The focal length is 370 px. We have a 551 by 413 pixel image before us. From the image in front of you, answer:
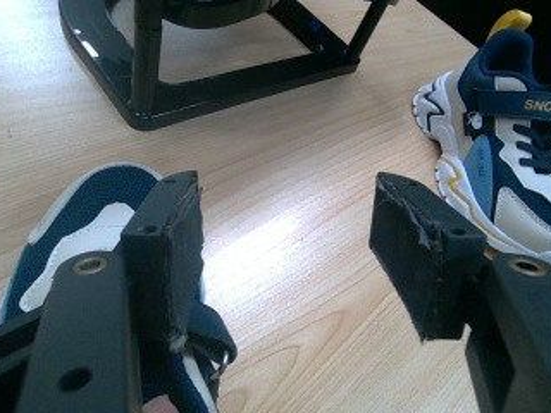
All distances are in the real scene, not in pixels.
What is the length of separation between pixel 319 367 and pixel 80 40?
0.291 meters

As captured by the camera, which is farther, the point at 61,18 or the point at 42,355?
the point at 61,18

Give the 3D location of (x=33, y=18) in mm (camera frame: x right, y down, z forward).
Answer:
(-199, -156, 297)

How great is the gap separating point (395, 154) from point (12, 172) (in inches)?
11.89

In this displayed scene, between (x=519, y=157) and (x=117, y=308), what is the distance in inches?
13.05

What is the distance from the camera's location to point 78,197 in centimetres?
17.1

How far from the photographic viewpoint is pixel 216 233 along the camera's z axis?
239mm

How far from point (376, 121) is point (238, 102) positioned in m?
0.143

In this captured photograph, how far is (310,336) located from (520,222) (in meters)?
0.189

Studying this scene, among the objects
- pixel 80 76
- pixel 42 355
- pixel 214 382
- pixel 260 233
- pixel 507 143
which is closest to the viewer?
pixel 42 355

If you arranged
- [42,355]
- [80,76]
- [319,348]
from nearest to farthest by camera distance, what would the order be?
[42,355] → [319,348] → [80,76]

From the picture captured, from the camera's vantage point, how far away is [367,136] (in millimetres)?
352

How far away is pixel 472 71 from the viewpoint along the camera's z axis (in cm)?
33.6

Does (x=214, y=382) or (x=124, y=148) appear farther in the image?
(x=124, y=148)

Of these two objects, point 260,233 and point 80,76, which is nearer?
point 260,233

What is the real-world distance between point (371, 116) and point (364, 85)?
50 millimetres

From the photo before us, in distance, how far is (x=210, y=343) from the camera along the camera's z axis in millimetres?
109

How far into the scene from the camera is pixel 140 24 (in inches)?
8.37

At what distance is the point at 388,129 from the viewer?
1.213 feet

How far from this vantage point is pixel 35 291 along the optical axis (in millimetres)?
131

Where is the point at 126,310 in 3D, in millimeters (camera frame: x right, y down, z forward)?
(-24, 17, 60)

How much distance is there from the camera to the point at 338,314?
235 millimetres

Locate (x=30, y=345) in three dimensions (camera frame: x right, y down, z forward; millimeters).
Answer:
(-44, 25, 65)
